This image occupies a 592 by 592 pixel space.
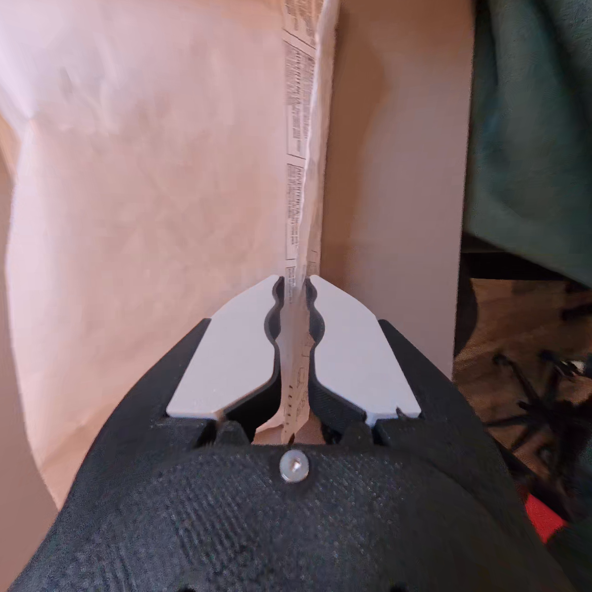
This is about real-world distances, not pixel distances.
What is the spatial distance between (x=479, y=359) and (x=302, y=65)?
1.652m

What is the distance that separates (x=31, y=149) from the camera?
10.1cm

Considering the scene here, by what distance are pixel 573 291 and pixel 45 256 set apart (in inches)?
90.83

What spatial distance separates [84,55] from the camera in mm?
99

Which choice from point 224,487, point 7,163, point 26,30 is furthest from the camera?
point 7,163

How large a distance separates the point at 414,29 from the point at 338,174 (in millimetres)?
101

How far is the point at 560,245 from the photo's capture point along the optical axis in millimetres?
192

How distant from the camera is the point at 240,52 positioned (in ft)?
0.411

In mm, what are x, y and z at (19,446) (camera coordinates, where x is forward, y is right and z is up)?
(135, -150, -82)

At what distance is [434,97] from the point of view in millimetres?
170

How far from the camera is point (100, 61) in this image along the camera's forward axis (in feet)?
0.333

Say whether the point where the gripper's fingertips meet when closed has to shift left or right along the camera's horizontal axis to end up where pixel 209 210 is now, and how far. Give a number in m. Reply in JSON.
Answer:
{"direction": "left", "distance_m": 0.047}

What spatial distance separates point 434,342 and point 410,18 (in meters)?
0.226

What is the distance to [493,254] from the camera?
1.051 feet

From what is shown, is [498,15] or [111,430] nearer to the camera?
[111,430]

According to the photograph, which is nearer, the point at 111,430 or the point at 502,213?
the point at 111,430

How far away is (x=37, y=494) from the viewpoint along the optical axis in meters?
0.142

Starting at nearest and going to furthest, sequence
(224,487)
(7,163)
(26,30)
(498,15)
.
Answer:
(224,487)
(26,30)
(7,163)
(498,15)

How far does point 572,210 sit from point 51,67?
0.304m

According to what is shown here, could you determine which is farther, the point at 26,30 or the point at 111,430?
the point at 26,30

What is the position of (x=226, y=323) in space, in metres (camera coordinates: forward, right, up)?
(0.093, -0.026, -0.010)

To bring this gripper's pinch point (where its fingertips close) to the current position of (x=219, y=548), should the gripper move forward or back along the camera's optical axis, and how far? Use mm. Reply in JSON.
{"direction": "back", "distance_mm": 104}

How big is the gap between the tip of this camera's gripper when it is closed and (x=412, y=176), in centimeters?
11.7

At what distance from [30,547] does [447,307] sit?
324 millimetres

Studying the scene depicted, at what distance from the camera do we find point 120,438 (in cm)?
5.8

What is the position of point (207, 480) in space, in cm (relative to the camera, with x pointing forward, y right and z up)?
(4.8, -1.7, -3.5)

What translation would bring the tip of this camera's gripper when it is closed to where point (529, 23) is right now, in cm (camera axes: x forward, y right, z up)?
(0.4, 14.0, 15.4)
